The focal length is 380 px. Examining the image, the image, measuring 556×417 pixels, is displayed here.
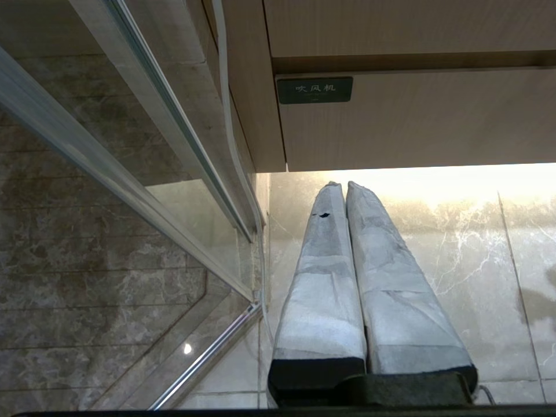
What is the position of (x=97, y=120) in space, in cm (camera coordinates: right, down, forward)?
(-11.5, -5.7, 25.3)

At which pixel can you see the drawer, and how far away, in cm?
(461, 116), 55.7 cm

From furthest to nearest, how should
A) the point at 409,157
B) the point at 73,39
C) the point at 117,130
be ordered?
the point at 409,157
the point at 117,130
the point at 73,39

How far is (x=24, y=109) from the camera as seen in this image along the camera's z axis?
0.640 ft

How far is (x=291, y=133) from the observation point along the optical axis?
0.607 meters

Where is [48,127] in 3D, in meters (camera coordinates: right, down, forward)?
(-0.119, -0.042, 0.209)

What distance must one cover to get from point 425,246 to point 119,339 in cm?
71.9

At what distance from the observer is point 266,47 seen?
1.431 ft

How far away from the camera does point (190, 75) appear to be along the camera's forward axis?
388 mm

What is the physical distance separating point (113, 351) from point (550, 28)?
930 millimetres

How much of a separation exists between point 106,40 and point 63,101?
6.2 centimetres

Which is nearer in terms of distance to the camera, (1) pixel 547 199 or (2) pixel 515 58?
(2) pixel 515 58

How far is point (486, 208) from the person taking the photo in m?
0.897

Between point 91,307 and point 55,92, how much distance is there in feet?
2.526

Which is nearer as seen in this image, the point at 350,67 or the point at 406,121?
the point at 350,67

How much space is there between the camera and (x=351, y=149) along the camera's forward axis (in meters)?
0.655

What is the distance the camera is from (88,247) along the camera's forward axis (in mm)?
927

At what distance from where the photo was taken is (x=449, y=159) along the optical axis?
2.246 feet
